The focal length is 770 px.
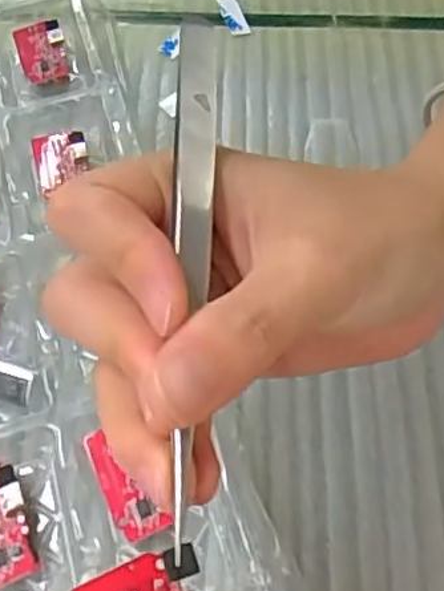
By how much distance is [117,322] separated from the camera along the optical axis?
0.174 meters

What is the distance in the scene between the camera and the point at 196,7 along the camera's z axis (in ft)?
1.218

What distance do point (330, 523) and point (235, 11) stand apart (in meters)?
0.236

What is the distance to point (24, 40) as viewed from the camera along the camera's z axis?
13.48 inches

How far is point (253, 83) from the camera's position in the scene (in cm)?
34.7

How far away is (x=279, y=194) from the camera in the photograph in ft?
0.619

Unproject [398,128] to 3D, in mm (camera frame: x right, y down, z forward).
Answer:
(75, -72, 329)

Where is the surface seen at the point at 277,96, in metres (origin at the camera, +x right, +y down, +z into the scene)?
(0.025, -0.090, 0.343)

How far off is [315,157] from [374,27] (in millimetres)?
91

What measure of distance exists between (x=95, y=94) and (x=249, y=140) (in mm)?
69

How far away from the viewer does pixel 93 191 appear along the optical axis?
0.565 feet

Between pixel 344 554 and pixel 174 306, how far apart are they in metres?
0.129

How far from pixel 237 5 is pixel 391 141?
0.110 meters

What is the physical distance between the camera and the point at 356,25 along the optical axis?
0.366 metres

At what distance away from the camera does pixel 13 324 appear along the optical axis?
0.293 metres

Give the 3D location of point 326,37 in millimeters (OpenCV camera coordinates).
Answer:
(51, -124, 364)

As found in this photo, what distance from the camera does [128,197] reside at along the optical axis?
174mm
